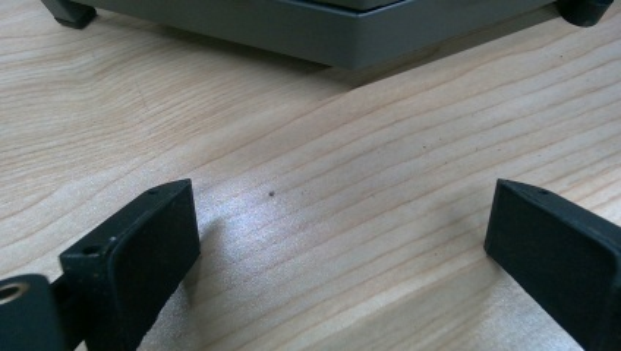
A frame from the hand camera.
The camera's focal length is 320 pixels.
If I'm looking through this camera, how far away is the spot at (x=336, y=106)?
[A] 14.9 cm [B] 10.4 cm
A

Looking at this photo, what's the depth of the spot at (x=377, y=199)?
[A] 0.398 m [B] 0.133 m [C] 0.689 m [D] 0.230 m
B

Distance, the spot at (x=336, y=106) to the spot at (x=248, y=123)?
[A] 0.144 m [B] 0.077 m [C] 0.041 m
C

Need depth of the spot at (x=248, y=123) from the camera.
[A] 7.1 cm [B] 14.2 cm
B

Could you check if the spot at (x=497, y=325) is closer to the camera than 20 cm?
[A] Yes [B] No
A

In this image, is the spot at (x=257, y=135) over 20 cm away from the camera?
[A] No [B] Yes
A

